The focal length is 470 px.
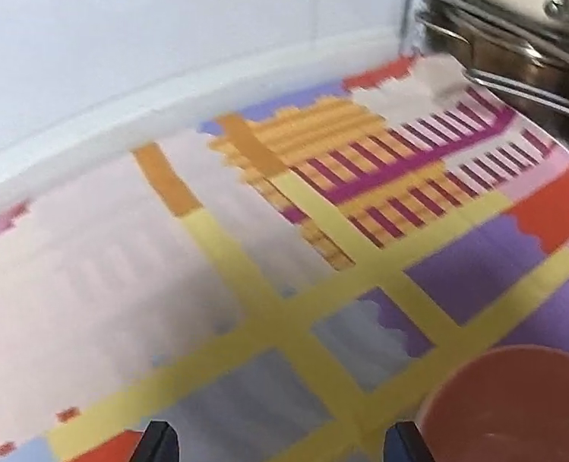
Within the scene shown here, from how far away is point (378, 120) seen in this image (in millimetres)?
464

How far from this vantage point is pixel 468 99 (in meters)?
0.482

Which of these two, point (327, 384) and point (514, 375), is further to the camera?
point (327, 384)

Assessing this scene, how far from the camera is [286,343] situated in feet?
0.928

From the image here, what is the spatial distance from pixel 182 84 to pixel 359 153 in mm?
174

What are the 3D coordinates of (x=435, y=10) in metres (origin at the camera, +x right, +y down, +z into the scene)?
(0.172, -0.263, 0.483)

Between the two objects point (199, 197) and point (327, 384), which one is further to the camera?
point (199, 197)

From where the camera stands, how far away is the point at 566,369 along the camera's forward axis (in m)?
0.200

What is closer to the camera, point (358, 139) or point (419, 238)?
point (419, 238)

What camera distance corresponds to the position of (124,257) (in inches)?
12.90

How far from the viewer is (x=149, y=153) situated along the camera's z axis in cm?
40.1

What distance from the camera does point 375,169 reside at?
0.406m

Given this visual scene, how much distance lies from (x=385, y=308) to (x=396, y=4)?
15.44 inches

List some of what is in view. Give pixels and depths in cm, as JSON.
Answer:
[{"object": "terracotta bowl", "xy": [529, 451], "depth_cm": 20.3}, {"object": "white wall", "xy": [22, 46], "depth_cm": 29.9}]

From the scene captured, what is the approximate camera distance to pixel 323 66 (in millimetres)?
487

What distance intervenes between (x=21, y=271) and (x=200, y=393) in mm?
176

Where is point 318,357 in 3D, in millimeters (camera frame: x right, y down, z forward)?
(21, 77, 276)

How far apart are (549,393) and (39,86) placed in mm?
410
